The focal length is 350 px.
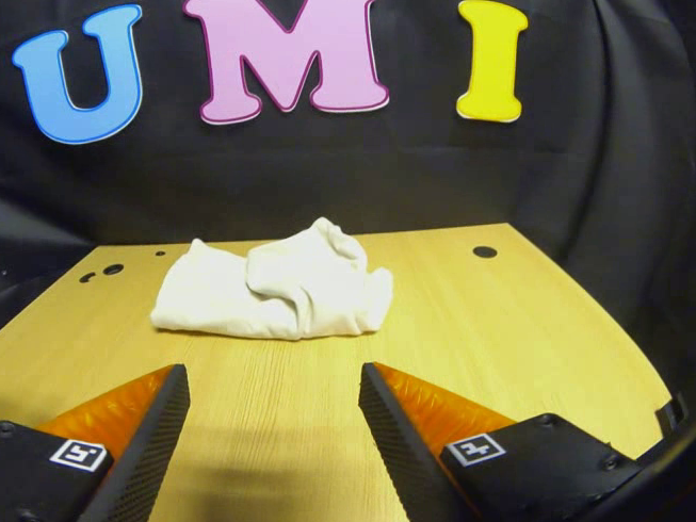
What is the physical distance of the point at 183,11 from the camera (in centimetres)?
39.4

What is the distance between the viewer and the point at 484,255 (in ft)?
2.249

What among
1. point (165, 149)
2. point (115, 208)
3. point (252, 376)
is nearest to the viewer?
point (252, 376)

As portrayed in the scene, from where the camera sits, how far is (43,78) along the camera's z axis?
0.371 meters

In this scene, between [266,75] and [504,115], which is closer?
[266,75]

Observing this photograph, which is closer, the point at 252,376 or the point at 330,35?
the point at 252,376

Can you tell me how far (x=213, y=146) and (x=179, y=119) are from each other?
0.304 feet

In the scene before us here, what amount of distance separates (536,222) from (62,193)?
1.205 m

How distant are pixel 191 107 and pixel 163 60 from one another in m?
0.121

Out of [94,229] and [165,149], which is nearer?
[165,149]

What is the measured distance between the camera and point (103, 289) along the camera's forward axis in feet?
1.897

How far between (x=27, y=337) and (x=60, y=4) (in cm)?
74.4

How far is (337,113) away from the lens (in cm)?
59.6

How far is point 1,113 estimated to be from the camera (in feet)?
1.260

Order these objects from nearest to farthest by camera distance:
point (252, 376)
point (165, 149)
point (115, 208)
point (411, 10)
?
point (252, 376), point (411, 10), point (165, 149), point (115, 208)

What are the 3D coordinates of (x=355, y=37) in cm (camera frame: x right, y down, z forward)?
(4.1, -44.7, 49.7)

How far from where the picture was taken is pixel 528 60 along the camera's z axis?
0.548 meters

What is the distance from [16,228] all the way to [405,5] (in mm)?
1093

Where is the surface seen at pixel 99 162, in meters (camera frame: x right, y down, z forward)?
(-0.522, -0.233, 0.561)

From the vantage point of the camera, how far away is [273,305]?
0.509 m

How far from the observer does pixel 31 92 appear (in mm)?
380

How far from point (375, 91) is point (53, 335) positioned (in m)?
0.788

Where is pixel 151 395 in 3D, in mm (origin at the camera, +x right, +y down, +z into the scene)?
(-72, 63, 109)
